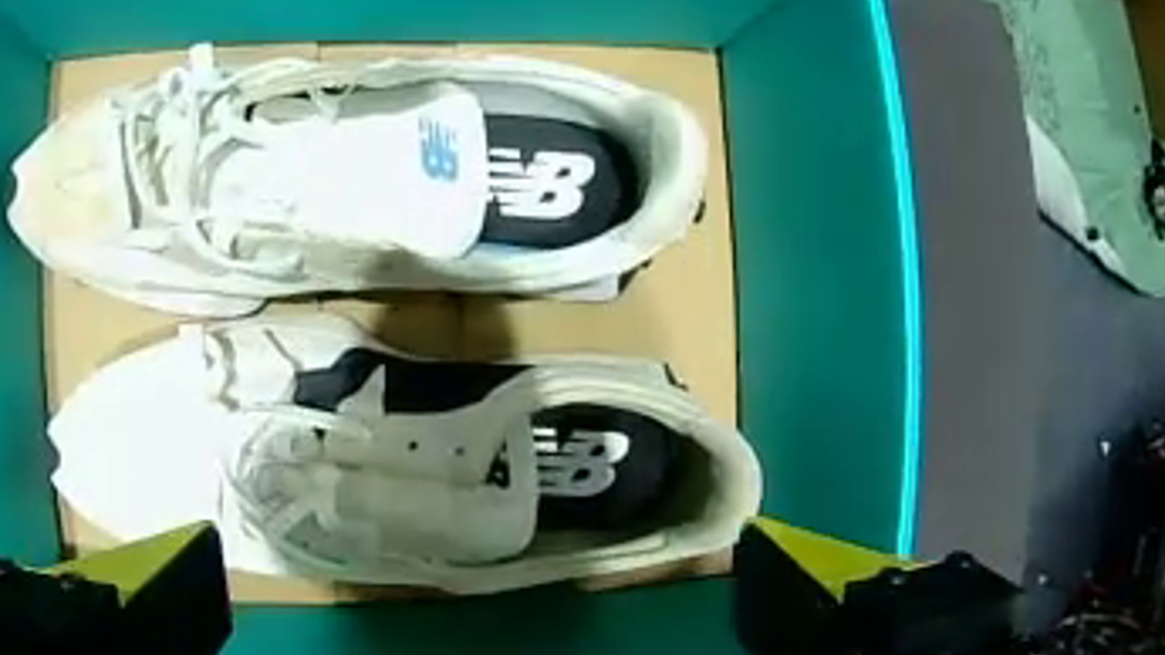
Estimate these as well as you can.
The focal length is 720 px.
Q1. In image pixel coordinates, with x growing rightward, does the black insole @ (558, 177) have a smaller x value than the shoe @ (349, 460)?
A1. No

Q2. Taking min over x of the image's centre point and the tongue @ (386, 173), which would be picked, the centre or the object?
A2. The object

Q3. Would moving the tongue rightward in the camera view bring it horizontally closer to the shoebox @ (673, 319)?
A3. Yes

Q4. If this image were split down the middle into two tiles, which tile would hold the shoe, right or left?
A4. Left

